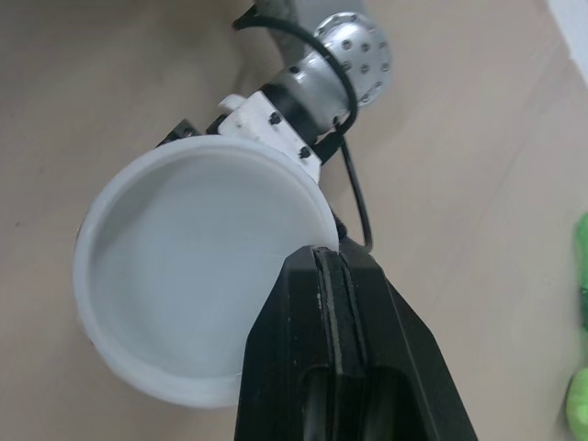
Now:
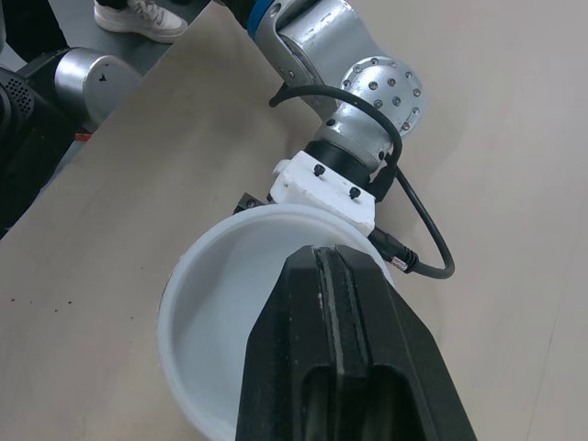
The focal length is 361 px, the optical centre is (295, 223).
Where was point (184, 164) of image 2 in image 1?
[115, 64]
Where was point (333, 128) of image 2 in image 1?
[296, 76]
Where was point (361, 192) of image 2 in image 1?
[311, 154]
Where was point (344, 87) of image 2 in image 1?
[317, 35]
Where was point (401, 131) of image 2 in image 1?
[360, 102]
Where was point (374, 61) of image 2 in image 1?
[355, 18]
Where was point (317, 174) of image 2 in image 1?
[272, 122]
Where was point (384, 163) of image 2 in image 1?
[333, 129]
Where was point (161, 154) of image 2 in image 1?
[88, 43]
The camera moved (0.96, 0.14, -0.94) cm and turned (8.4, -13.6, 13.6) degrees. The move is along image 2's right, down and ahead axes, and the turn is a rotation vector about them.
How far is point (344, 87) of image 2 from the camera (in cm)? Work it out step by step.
Same point in image 1: (317, 35)
Lens distortion: small
With the camera's turn undone = (317, 35) rotated by (-8.4, 13.6, -13.6) degrees = (363, 84)
Parallax in x = 363 - 344 = 19 px
Pixels from centre = 363 - 295 = 68 px
Depth = (focal length * move right - pixels from centre * move ahead) / parallax = (361 * 0.96 - 68 * (-0.94)) / 19 = (346.56 - (-63.92)) / 19 = 410.48 / 19 = 21.6 cm
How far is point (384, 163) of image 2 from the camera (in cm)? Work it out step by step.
Same point in image 1: (333, 129)
Lens distortion: small
With the camera's turn undone = (333, 129) rotated by (-8.4, 13.6, -13.6) degrees = (402, 164)
Parallax in x = 402 - 384 = 18 px
Pixels from centre = 402 - 295 = 107 px
Depth = (focal length * move right - pixels from centre * move ahead) / parallax = (361 * 0.96 - 107 * (-0.94)) / 18 = (346.56 - (-100.58)) / 18 = 447.14 / 18 = 24.8 cm
